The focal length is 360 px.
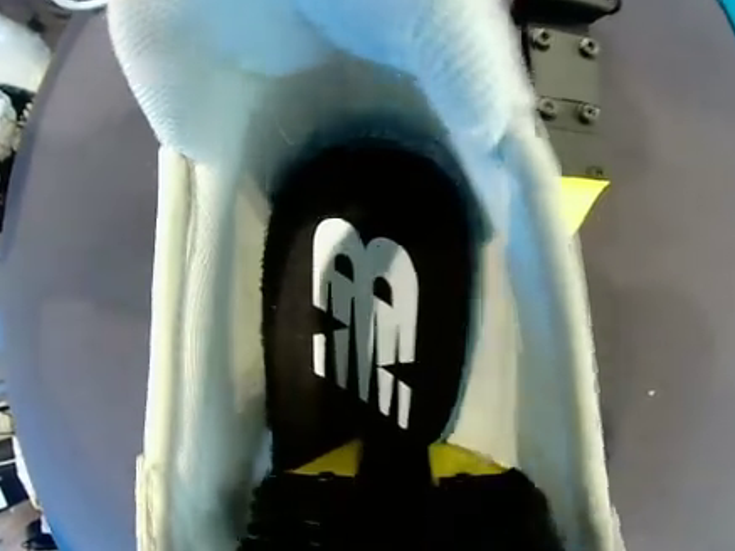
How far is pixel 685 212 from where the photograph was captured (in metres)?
0.107

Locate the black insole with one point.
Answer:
(374, 274)

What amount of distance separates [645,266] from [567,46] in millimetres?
93

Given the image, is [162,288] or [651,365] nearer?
[162,288]

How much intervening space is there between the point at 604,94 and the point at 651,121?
26mm

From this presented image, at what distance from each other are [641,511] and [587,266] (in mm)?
126

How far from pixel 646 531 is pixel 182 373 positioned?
8.29 inches

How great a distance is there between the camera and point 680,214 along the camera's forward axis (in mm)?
108

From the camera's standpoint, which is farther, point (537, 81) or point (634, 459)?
point (634, 459)

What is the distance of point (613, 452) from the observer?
0.360ft

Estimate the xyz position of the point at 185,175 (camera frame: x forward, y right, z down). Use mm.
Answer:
(56, -33, -18)

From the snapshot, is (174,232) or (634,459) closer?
(174,232)

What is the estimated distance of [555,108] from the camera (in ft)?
0.243

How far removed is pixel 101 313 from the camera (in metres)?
0.166

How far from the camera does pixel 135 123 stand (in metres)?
0.168

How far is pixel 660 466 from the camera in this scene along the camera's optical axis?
0.103m

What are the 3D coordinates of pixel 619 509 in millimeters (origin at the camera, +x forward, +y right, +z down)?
(106, 116, 107)

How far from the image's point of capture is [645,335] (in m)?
0.110
